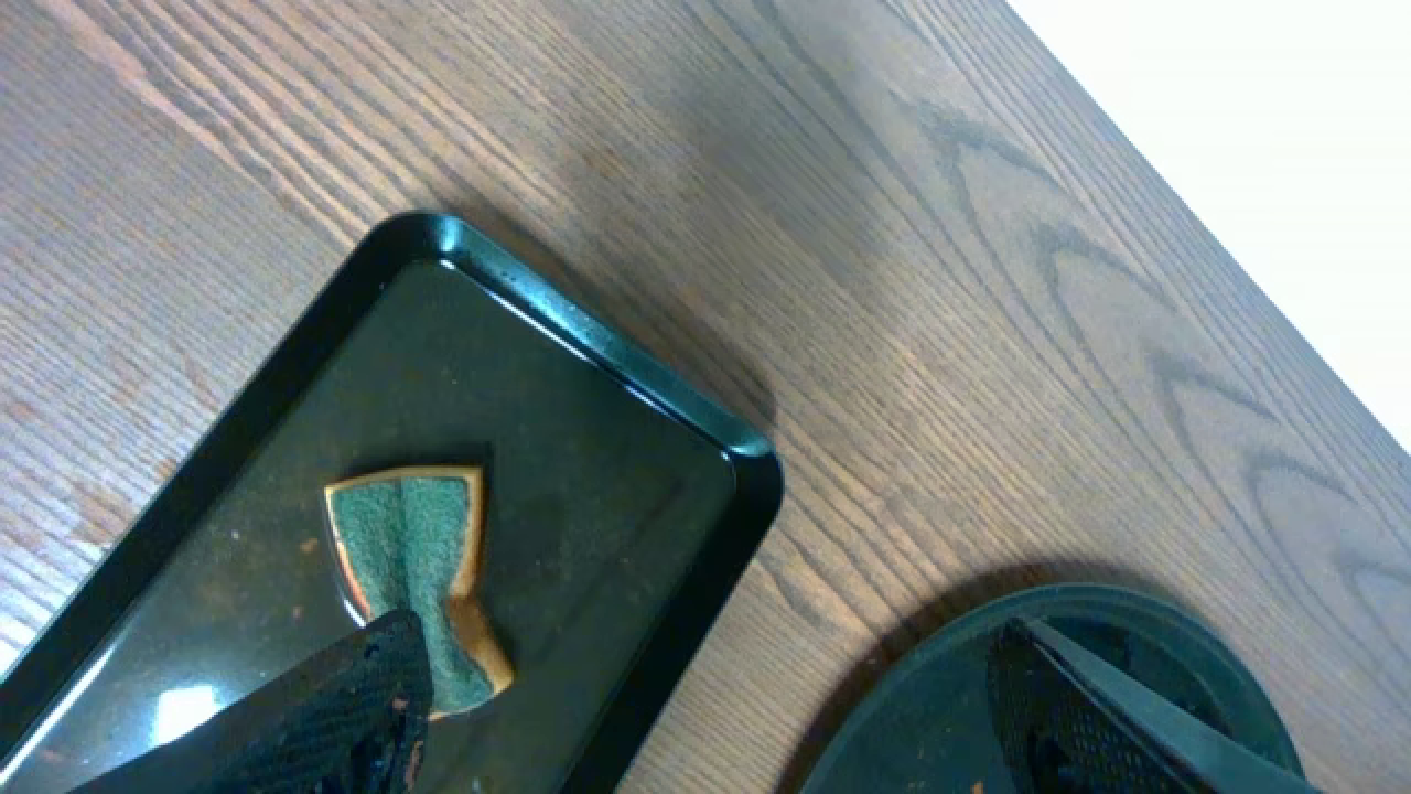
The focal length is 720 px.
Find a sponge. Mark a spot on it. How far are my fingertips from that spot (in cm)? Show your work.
Where the fingertips would meet: at (703, 651), depth ≈ 9.5 cm
Sponge: at (404, 510), depth ≈ 25.8 cm
Ahead = object depth - fingertip depth = 25.8 - 9.5 = 16.3 cm
Right of the fingertips ≈ -10.9 cm
Down from the fingertips ≈ 0.7 cm
Distance = √(ahead² + right² + down²) = √(16.3² + (-10.9)² + 0.7²) = 19.6 cm
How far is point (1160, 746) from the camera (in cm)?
6.3
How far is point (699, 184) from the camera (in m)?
0.34
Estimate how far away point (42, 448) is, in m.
0.25
